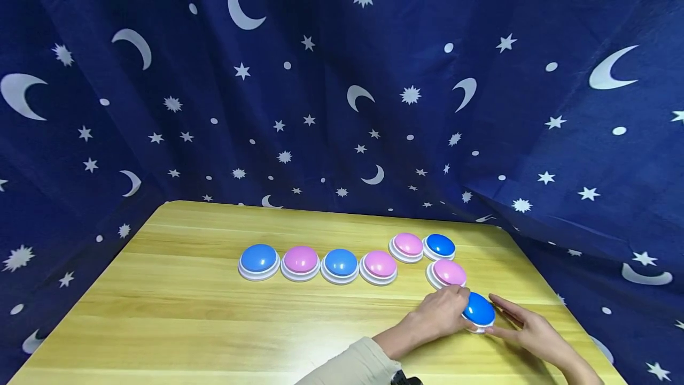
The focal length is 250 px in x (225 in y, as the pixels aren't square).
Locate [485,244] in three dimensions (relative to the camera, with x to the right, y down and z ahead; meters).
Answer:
(0.411, 0.158, 0.679)

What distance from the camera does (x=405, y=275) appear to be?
577 mm

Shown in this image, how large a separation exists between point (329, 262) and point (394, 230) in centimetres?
23.5

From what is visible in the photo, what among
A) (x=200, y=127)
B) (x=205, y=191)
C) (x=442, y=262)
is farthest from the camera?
(x=205, y=191)

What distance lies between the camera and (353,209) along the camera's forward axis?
73.6cm

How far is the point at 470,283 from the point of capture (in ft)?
1.911

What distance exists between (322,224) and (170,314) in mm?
376

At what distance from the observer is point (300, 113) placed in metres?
0.532

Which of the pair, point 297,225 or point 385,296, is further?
point 297,225

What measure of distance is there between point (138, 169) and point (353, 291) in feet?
1.842

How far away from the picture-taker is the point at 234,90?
1.521ft

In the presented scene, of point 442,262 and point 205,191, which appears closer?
point 442,262

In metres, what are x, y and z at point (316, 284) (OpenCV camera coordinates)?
(-0.043, 0.219, 0.527)

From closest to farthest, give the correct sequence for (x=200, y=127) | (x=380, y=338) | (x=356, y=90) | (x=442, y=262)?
(x=380, y=338), (x=356, y=90), (x=200, y=127), (x=442, y=262)

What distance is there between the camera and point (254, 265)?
1.693 feet

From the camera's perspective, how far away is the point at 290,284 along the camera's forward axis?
522mm

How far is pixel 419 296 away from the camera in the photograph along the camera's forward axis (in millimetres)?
540

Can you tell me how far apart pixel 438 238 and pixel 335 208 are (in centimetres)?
29.3

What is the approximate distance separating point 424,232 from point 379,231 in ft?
0.429

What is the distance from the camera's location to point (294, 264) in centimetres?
54.2

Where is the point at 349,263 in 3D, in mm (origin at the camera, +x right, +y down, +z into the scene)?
(29, 177, 553)

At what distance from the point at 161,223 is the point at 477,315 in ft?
2.408

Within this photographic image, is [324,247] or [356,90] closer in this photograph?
[356,90]
